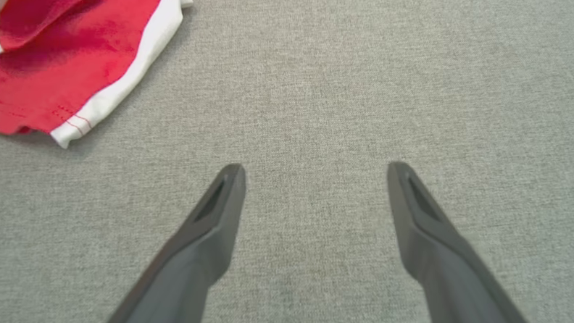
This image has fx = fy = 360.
(1) I'd like the distance from the camera to the garment at pixel [55, 52].
Solution: 21.3 cm
(2) How far away does point [146, 312] sit from the point where this was shot?
Solution: 6.4 cm
(3) How far does the camera sit from the grey cushion at pixel [419, 67]?
Solution: 20.6 cm
(4) Nearer to camera: point [210, 245], or point [354, 11]?
Solution: Point [210, 245]
